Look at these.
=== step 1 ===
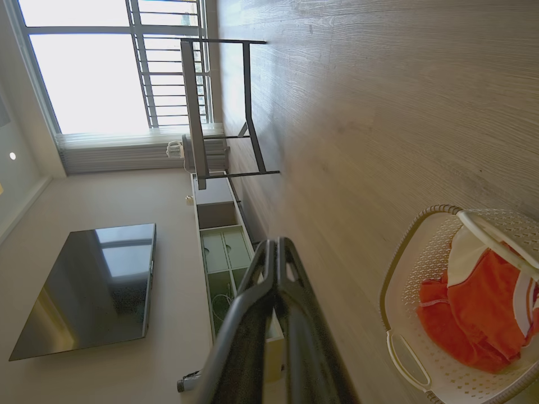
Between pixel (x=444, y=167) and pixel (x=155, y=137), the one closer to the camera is pixel (x=444, y=167).
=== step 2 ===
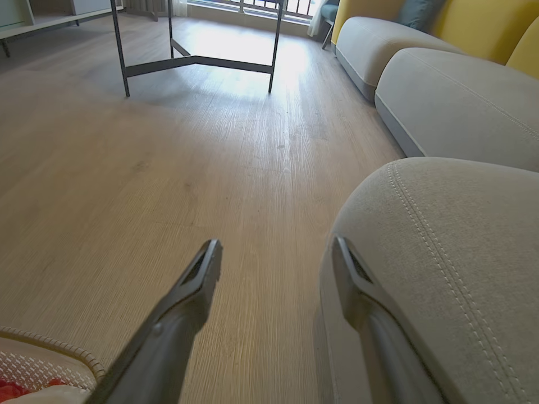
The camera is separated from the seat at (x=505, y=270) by 207 millimeters.
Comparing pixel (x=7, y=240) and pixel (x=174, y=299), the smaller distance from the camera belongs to pixel (x=174, y=299).
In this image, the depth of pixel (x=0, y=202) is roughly 663 millimeters.
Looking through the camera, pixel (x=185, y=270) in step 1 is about 2205 millimeters away.
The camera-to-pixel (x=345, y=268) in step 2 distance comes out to 91 millimeters.
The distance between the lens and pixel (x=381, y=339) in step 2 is 66 millimeters.
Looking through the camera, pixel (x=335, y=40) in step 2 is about 2467 millimeters away.
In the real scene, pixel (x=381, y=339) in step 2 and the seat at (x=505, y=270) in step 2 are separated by 209 millimeters, point to point.
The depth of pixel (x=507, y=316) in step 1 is 380 millimeters.
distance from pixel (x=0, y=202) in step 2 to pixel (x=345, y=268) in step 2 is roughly 889 millimeters
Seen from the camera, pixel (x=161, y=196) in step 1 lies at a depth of 3166 millimeters.
